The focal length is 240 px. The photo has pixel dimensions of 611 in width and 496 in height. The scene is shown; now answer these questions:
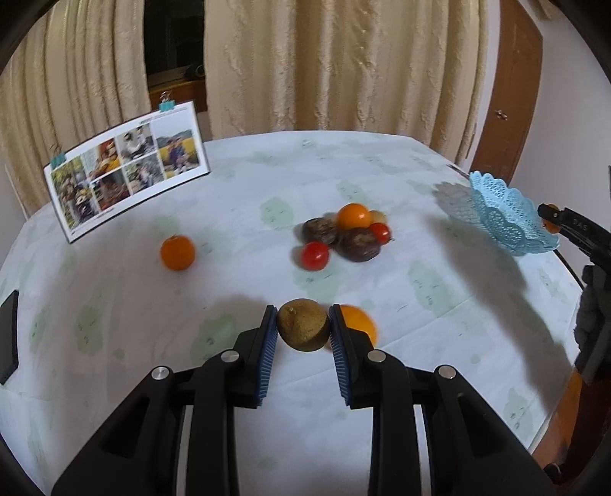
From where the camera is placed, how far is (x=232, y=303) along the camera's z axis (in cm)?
20.4

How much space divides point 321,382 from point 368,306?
0.08 m

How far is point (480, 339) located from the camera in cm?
17.6

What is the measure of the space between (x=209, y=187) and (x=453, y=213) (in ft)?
1.32

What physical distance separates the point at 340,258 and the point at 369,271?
1.35 inches

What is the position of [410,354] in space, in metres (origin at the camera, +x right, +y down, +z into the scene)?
(0.092, 0.088, 0.173)

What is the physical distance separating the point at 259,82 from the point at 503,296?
2.398 ft

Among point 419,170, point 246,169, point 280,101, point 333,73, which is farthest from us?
point 333,73

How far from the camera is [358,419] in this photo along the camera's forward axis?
0.448 ft

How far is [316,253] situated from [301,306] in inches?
4.47

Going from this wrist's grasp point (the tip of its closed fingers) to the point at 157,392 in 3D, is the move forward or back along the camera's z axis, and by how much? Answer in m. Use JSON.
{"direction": "back", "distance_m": 0.079}

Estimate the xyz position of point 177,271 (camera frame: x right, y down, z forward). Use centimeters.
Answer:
(-13.5, 2.1, 22.6)

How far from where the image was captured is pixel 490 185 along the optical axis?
1.151 ft

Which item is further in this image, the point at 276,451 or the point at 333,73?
the point at 333,73

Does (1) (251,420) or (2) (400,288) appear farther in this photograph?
(2) (400,288)

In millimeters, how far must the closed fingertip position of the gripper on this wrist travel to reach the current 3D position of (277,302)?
82

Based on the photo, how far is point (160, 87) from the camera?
0.49 m

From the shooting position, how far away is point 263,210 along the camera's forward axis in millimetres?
306

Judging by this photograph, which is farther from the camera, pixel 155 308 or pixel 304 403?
pixel 155 308

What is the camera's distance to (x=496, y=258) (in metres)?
0.26

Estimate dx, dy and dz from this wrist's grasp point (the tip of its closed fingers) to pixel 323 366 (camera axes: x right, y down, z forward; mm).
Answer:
(16, 54, 37)

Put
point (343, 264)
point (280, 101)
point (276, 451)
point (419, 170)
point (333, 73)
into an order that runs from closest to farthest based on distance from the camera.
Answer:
point (276, 451) → point (343, 264) → point (419, 170) → point (280, 101) → point (333, 73)

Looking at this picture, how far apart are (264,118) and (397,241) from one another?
559mm

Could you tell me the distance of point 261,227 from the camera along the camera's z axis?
0.921ft

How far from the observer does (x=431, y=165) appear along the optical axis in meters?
0.47

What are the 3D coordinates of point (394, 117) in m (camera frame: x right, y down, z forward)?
(0.363, -0.539, 0.779)

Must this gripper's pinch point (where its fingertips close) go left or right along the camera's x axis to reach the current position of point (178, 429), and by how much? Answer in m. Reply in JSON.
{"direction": "left", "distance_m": 0.039}
